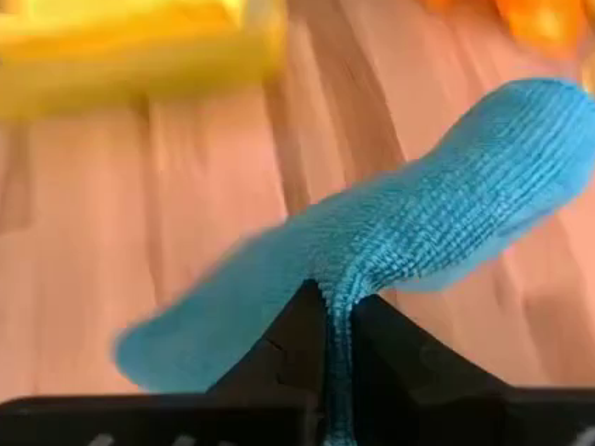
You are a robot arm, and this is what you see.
| depth order the spot at pixel column 376, row 266 vs the spot at pixel column 262, row 225 - farther | The spot at pixel column 262, row 225 |
| sensor-to-spot at pixel column 507, row 210 distance | 4 in |
| the teal towel seen at column 329, row 290 vs the spot at pixel column 289, row 80 nearer | The teal towel seen at column 329, row 290 |
